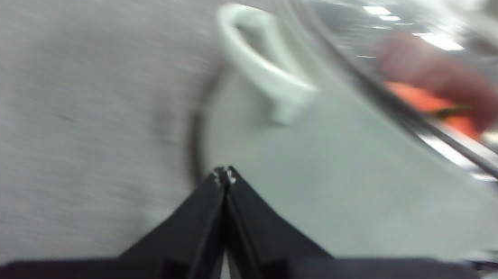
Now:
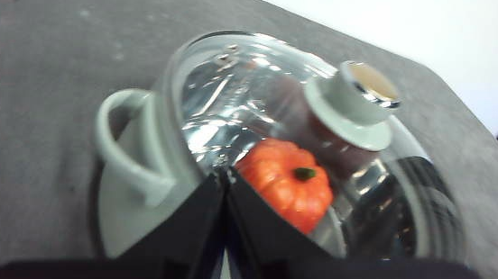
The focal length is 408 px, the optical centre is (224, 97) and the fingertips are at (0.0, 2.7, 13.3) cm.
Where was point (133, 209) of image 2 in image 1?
[256, 129]
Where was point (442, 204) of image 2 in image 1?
out of view
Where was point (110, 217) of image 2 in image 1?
[222, 144]
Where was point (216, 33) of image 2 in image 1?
out of view
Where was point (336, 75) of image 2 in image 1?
out of view
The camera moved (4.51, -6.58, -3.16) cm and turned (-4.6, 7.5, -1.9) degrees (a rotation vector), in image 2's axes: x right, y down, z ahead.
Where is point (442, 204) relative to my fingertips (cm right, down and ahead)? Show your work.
Same point in image 1: out of view, so can't triangulate
Depth ≈ 31.3 cm
Right of the camera ≈ 16.6 cm
Down from the camera ≈ 8.1 cm
Offset = (right, down, depth) - fingertips = (16.6, 8.1, 31.3) - (0.0, 2.7, 13.3) = (16.6, 5.4, 18.0) cm
Between the fingers? no
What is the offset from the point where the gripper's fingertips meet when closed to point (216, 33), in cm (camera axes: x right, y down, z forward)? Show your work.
Same point in image 1: out of view, so can't triangulate
Depth ≈ 33.3 cm
Right of the camera = (x - centre x) * depth / focal length = (216 - 224) * 33.3 / 408 = -0.7 cm
Down from the camera = (y - centre y) * depth / focal length = (33 - 97) * 33.3 / 408 = -5.2 cm
Offset = (right, down, depth) - fingertips = (-0.7, -5.2, 33.3) - (0.0, 2.7, 13.3) = (-0.7, -7.9, 20.0) cm
Between the fingers? no
